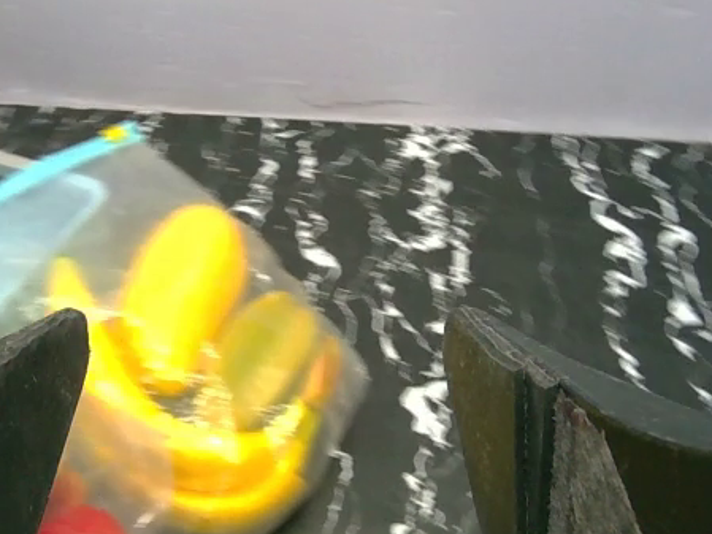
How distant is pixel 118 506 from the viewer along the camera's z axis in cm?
25.1

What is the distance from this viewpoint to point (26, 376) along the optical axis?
113 mm

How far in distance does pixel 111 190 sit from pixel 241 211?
0.403 ft

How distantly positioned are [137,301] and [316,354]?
100mm

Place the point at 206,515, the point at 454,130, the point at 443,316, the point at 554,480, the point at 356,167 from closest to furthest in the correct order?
the point at 554,480, the point at 206,515, the point at 443,316, the point at 356,167, the point at 454,130

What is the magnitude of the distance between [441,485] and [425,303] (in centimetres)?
12.6

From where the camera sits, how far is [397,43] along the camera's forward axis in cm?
52.9

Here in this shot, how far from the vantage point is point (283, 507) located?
0.30 meters

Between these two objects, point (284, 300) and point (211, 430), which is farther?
point (284, 300)

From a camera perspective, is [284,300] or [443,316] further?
[443,316]

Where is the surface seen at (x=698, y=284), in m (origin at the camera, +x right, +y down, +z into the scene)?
(0.232, 0.012, 0.445)

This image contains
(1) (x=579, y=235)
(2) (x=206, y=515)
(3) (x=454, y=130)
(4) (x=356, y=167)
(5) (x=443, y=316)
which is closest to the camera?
(2) (x=206, y=515)

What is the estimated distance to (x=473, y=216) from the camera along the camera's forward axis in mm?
488

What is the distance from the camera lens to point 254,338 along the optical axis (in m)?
0.33

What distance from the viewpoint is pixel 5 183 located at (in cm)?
36.0

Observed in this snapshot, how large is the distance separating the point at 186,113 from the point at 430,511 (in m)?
0.42

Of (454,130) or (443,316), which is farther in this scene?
(454,130)

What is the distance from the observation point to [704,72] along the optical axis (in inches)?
20.46

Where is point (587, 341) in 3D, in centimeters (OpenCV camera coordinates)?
(14.5, 4.7, 40.8)

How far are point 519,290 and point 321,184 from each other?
179mm

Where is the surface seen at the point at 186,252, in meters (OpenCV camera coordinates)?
(-0.098, -0.008, 0.352)

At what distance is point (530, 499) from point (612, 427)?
30mm

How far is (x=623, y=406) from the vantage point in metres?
0.09
